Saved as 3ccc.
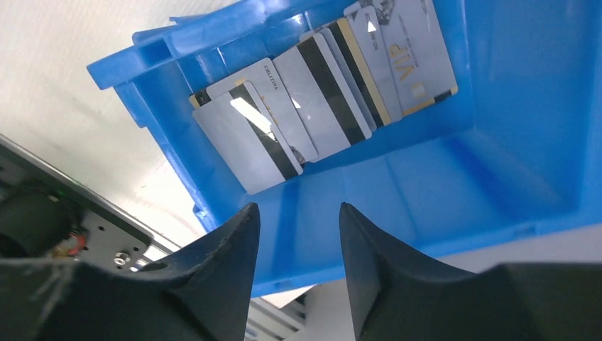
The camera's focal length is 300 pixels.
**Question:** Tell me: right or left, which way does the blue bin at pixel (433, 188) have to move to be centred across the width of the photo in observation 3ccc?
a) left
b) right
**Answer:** a

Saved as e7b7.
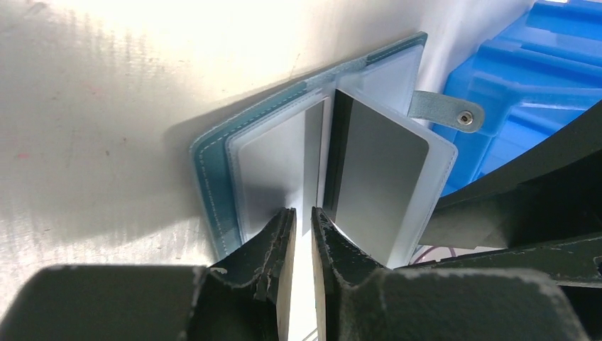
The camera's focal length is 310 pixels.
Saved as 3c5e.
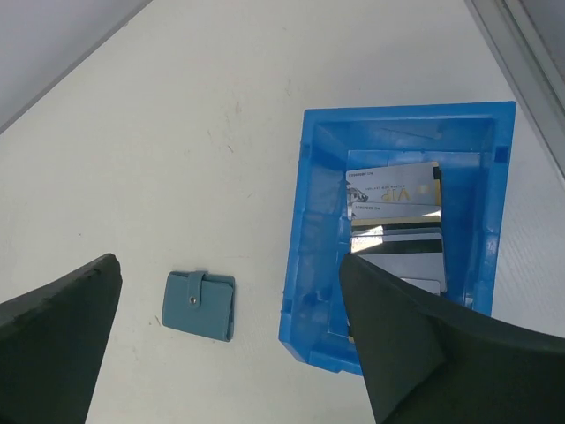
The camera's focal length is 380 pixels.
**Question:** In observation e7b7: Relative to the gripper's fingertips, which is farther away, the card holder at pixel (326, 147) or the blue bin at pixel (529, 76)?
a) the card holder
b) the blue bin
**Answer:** b

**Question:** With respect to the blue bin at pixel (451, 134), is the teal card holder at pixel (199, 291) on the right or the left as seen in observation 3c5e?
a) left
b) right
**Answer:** a

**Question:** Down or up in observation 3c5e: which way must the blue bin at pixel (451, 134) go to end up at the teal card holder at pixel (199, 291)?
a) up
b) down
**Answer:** b

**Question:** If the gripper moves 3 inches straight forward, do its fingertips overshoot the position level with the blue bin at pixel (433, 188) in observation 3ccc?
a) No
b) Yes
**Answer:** b

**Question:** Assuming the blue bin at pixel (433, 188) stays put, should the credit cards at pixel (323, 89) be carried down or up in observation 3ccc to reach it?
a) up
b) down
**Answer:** b

